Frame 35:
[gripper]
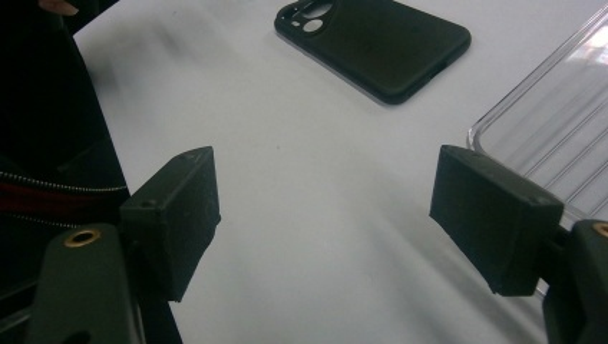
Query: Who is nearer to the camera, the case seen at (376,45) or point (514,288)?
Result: Point (514,288)
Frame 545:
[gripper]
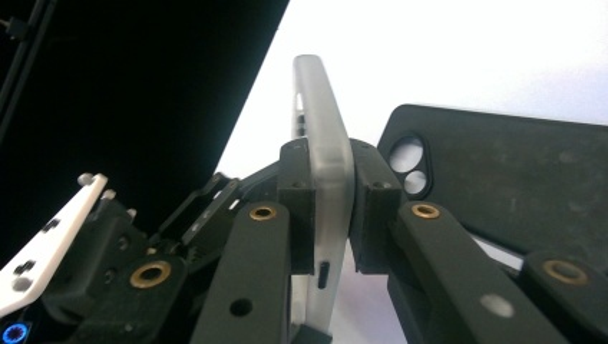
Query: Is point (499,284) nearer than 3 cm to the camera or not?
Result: No
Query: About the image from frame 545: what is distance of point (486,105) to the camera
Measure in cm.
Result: ~21 cm
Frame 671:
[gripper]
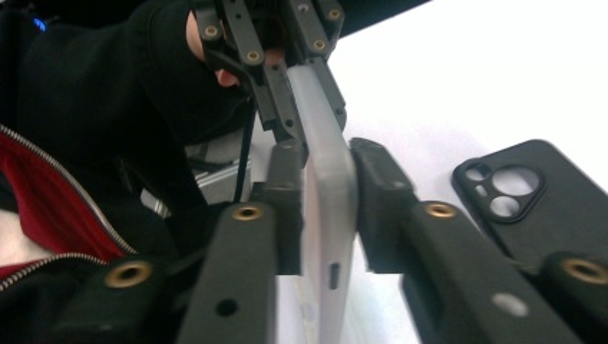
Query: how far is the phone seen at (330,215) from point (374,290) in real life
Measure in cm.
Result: ~17 cm
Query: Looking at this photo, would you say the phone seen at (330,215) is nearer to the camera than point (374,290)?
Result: Yes
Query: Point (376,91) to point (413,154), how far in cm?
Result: ~12 cm
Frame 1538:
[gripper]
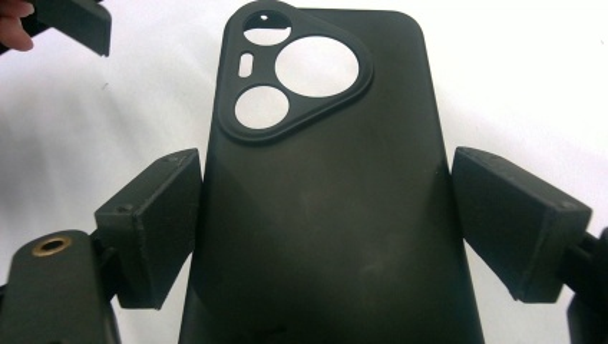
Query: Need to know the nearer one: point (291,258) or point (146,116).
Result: Point (291,258)
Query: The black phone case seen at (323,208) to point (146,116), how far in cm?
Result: ~24 cm
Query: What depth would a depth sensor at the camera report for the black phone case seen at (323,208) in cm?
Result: ~9 cm
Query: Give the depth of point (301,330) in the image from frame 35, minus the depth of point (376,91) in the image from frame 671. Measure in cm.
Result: -22 cm
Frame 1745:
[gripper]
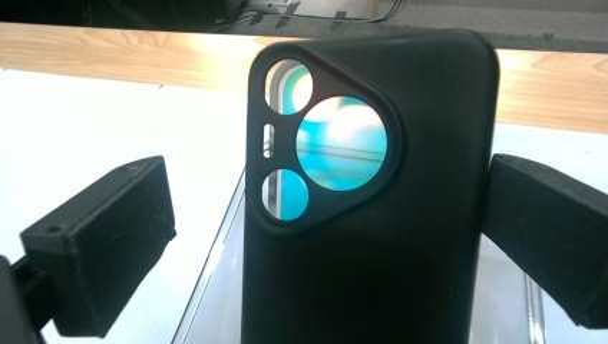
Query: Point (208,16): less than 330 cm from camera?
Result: Yes
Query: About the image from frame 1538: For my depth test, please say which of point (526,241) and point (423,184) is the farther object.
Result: Point (423,184)
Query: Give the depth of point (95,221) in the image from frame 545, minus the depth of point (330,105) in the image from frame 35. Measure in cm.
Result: -7 cm
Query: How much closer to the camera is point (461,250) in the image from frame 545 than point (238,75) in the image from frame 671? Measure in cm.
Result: 9 cm
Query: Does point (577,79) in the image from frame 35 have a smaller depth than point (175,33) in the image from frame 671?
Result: Yes
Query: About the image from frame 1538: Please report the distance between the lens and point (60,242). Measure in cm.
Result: ~6 cm
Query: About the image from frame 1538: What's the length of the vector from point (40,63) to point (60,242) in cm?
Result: ~38 cm
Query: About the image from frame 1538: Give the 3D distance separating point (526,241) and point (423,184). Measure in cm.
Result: ~3 cm
